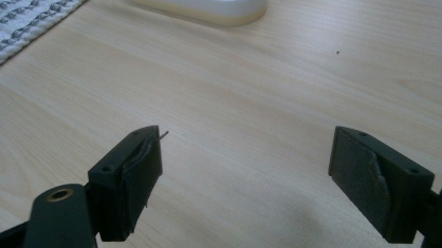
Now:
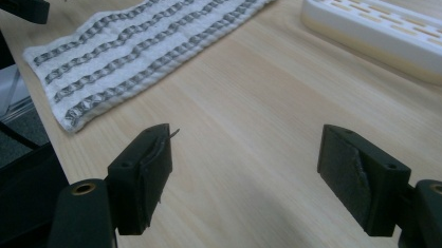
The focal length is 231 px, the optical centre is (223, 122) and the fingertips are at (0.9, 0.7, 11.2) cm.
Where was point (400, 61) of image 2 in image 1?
[201, 13]
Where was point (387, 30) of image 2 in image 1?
out of view
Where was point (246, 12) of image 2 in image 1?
out of view
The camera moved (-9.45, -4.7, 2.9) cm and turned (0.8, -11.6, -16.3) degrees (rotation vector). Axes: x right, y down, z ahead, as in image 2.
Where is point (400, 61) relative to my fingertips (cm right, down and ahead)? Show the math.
In image 1: (201, 13)
Lens distortion: small
Without the rotation = (201, 13) rotated by (-0.8, 11.6, 16.3) degrees = (279, 20)
Disparity in x = 279 - 400 = -121 px
Pixels from centre = 279 - 223 = 56 px
Depth = (focal length * move right - pixels from centre * move ahead) / disparity = (231 * (-9.45) - 56 * 2.9) / (-121) = (-2182.95 - 162.4) / (-121) = -2345.35 / (-121) = 19.4 cm
Right of the camera = (x - centre x) * depth / focal length = (400 - 223) * 19.4 / 231 = 14.9 cm
Down from the camera = (y - centre y) * depth / focal length = (61 - 122) * 19.4 / 231 = -5.1 cm
Offset = (right, down, depth) - fingertips = (14.9, -5.1, 19.4) - (0.9, 0.7, 11.2) = (14.0, -5.8, 8.2) cm
Between the fingers? no
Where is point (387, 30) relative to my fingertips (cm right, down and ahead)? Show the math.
In image 1: out of view, so can't triangulate
Depth: about 19.0 cm
Right of the camera: about 13.6 cm
Down from the camera: about -7.7 cm
Offset = (right, down, depth) - fingertips = (13.6, -7.7, 19.0) - (0.9, 0.7, 11.2) = (12.7, -8.4, 7.8) cm
Between the fingers? no
